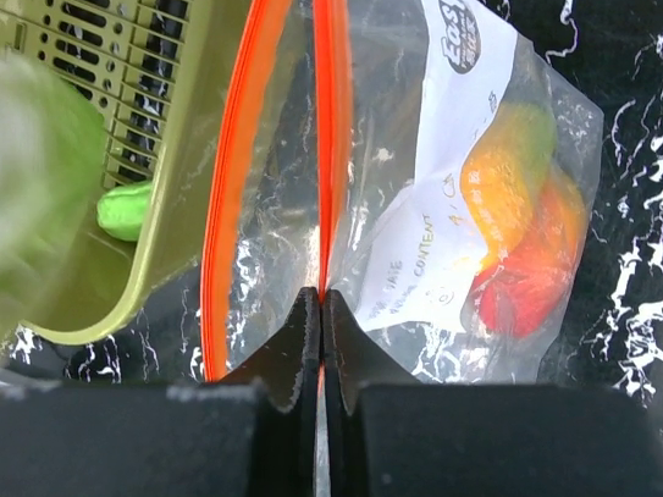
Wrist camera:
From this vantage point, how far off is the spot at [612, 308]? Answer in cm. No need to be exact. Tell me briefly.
The depth is 33cm.

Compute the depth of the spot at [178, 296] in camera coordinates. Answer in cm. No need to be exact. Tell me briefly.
Approximately 46cm.

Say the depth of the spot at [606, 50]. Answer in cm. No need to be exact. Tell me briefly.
The spot at [606, 50] sits about 30cm away.

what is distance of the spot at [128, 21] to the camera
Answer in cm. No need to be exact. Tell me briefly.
That's 38cm.

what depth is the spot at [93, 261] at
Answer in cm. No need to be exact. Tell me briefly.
38cm from the camera.

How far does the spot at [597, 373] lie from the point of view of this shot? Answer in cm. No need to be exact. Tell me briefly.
I'd estimate 34cm.

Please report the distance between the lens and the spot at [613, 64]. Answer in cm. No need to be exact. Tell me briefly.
Around 30cm.

